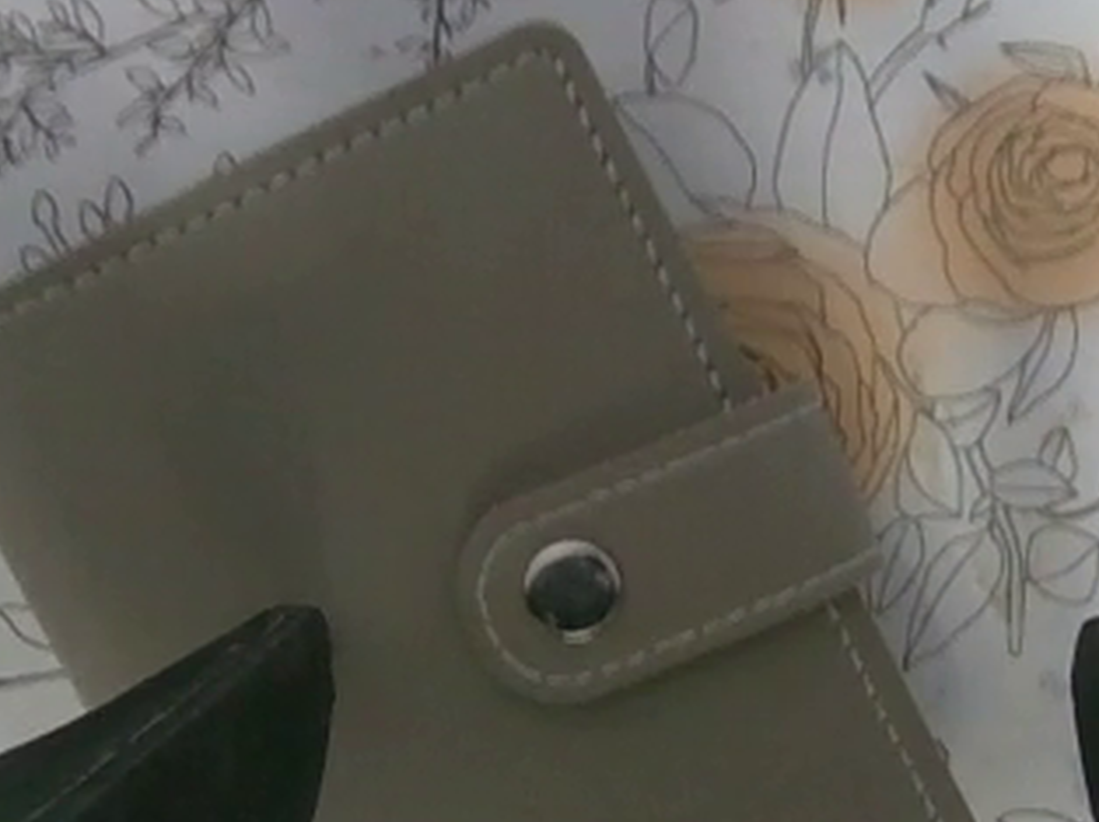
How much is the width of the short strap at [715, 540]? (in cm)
2.2 centimeters
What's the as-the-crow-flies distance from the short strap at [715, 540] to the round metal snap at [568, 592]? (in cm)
It's about 1.5 centimeters.
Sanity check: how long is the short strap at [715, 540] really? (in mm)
Roughly 41 millimeters.
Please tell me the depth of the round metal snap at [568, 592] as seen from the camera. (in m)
Roughly 0.150 meters from the viewpoint.
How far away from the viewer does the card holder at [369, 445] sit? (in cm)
Somewhere near 14.9 centimeters.
